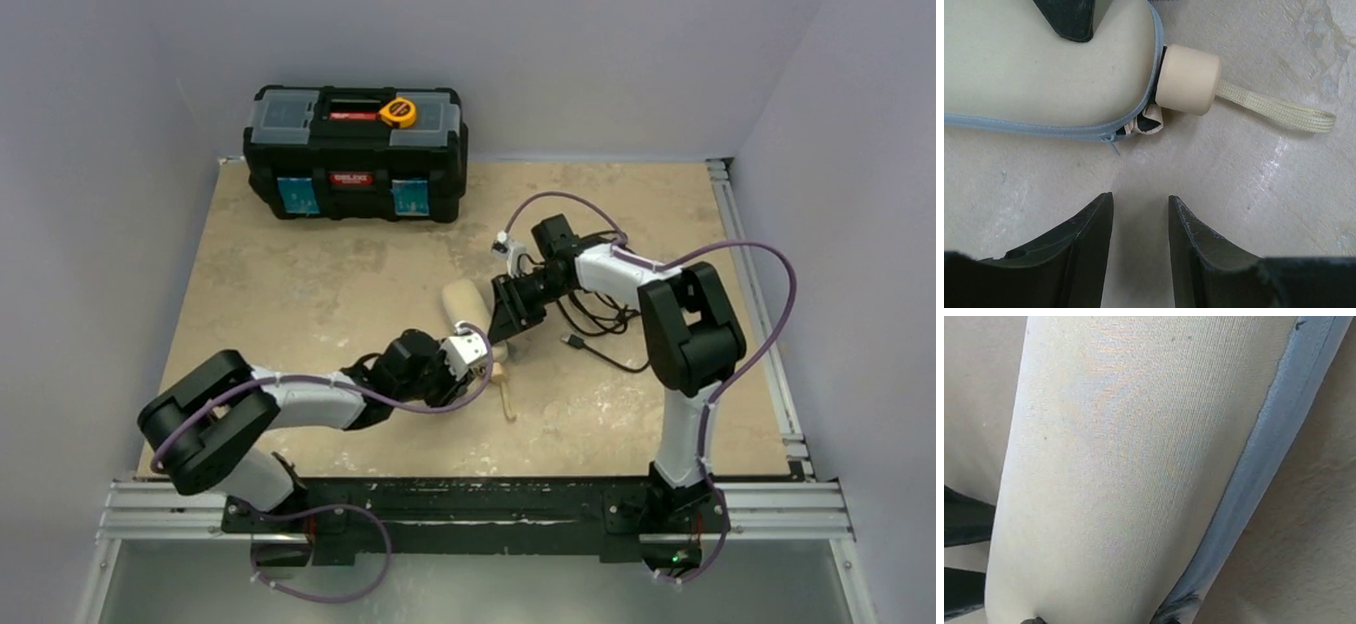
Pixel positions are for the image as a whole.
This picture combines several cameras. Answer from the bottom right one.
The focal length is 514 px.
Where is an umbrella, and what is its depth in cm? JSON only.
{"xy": [1160, 374], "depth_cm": 10.3}
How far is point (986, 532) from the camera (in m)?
0.213
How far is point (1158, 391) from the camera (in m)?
0.104
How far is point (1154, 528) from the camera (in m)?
0.115
